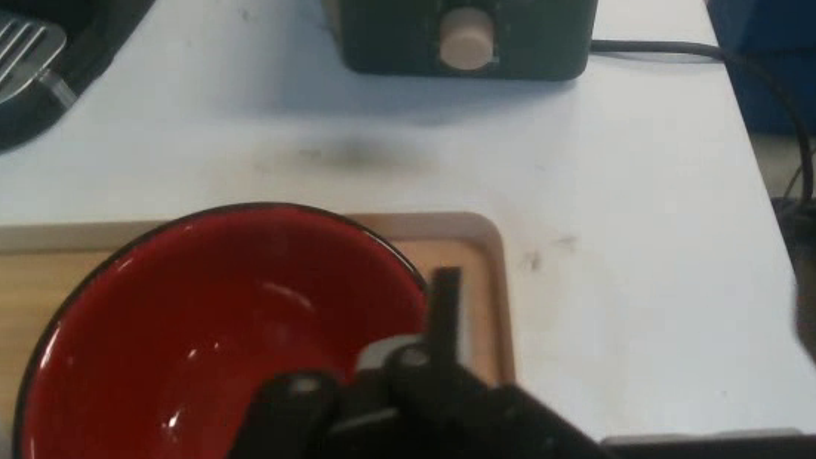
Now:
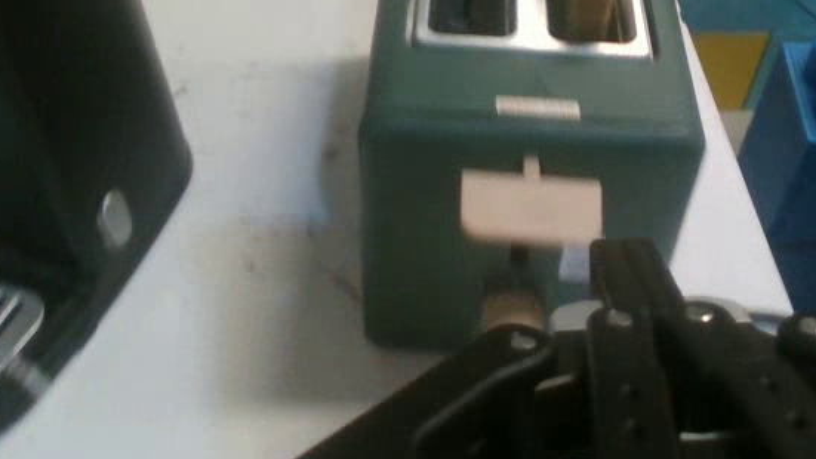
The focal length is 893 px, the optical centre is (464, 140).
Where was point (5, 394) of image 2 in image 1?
[38, 102]
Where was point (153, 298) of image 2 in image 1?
[160, 38]
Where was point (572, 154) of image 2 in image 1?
out of view
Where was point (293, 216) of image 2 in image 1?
out of view
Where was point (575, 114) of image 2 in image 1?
out of view
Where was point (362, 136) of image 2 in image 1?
out of view
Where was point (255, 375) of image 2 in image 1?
[251, 96]
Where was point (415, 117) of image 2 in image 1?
out of view
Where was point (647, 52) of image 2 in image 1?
out of view
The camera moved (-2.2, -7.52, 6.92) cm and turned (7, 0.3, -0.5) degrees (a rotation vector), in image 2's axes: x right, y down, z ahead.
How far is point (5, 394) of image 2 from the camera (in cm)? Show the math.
Same point in image 1: (38, 102)
Lens distortion: small
Corrected for the turn = (38, 102) rotated by (-7, -0.3, 0.5) degrees = (31, 208)
Shift in y = 208 - 394 = -186 px
Pixels from centre = 208 - 140 = 68 px
Depth = (focal length · move down - pixels from centre · move ahead) / shift = (893 · (-7.52) - 68 · 6.92) / (-186) = (-6715.36 - 470.56) / (-186) = -7185.92 / (-186) = 38.6 cm
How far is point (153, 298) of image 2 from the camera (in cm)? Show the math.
Same point in image 1: (160, 38)
Lens distortion: small
Corrected for the turn = (160, 38) rotated by (-7, -0.3, 0.5) degrees = (157, 145)
Shift in y = 145 - 298 = -153 px
Pixels from centre = 145 - 140 = 5 px
Depth = (focal length · move down - pixels from centre · move ahead) / shift = (893 · (-7.52) - 5 · 6.92) / (-153) = (-6715.36 - 34.6) / (-153) = -6749.96 / (-153) = 44.1 cm
